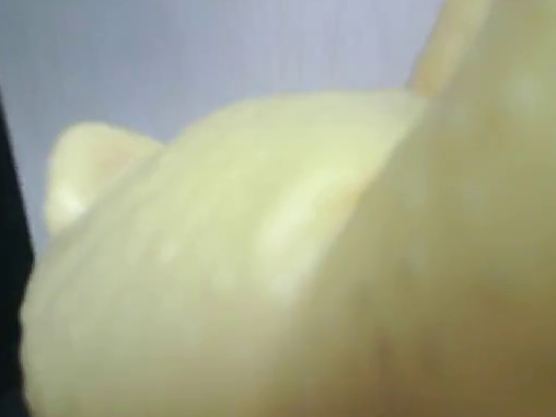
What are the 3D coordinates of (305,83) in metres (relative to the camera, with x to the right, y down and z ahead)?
(0.010, -0.045, 0.193)

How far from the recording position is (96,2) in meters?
0.206

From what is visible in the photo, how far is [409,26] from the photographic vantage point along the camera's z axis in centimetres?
17.6

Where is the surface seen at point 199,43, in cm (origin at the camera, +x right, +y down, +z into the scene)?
(-2.9, -6.2, 20.1)

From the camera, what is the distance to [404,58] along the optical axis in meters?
0.180

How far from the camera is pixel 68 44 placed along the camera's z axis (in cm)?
21.4

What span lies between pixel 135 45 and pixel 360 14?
88 mm

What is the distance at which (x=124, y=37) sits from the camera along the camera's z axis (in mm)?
208

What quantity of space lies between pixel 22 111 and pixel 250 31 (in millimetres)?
104

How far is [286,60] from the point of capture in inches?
7.61

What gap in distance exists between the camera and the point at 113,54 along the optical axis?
0.692 feet

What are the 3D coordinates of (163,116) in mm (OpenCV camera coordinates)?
(-45, -36, 213)

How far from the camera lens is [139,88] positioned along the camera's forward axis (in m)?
0.212

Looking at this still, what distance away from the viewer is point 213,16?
0.645ft

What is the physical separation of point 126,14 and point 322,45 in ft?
0.254

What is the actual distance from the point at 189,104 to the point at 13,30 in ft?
0.258

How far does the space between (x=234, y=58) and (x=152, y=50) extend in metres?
0.033

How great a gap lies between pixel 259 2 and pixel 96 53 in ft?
0.229
